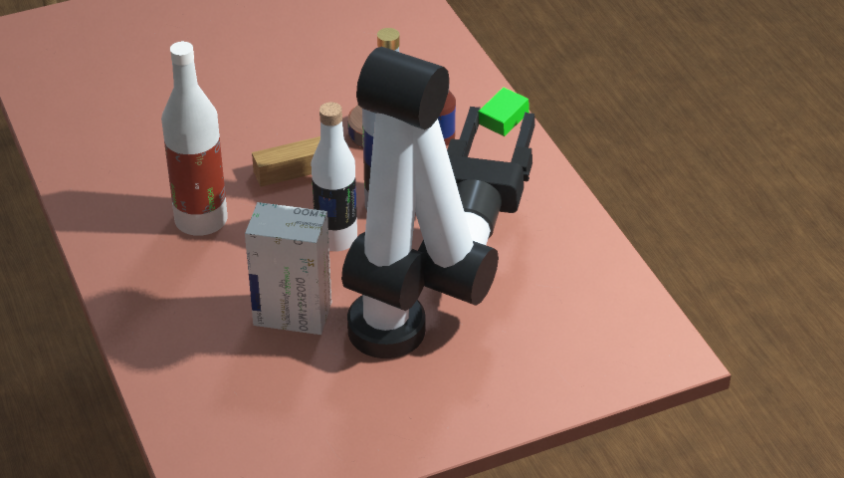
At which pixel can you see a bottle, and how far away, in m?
[193,150], 2.377 m

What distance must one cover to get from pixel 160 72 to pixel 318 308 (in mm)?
644

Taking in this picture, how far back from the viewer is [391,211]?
2.180 m

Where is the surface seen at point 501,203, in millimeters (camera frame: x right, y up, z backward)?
(107, 48, -2362)

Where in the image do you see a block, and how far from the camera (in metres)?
(284, 161), 2.545 metres

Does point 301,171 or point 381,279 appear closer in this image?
point 381,279

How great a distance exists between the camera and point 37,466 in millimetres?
3099

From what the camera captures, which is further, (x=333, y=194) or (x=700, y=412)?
(x=700, y=412)

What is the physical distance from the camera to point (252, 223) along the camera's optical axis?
2250mm

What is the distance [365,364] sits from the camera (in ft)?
7.540

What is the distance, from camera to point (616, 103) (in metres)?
3.863

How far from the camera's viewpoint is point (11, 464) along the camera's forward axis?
310.2 centimetres

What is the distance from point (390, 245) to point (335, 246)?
0.849 feet

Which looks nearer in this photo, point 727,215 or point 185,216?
point 185,216

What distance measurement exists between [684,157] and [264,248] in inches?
65.84

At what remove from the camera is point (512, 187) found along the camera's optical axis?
2344 mm

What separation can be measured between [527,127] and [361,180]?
28.1cm

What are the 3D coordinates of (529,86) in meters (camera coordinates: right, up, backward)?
(0.242, 0.342, -3.908)

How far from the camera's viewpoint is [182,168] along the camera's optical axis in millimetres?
2400
